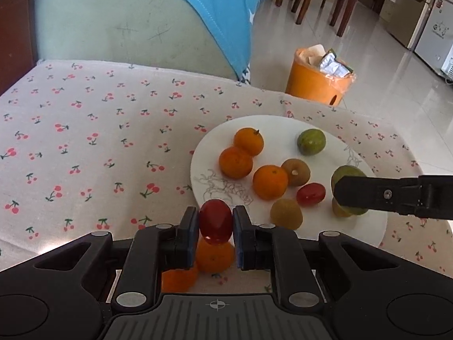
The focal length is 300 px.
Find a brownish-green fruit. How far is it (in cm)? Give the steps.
Pixel: (287, 214)
Edge pixels: (270, 208), (302, 217)
Apparent span = √((302 - 270)² + (217 - 208)²) = 33 px
Physical span ≈ 2.8 cm
Depth = focal length × physical span / apparent span = 300 × 2.8 / 33 = 25.5 cm
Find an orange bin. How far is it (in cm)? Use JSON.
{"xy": [306, 82], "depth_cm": 79.6}
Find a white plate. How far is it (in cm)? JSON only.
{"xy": [280, 132], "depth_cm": 34.3}
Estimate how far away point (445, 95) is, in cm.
178.4
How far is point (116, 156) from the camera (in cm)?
27.4
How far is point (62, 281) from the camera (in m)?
0.062
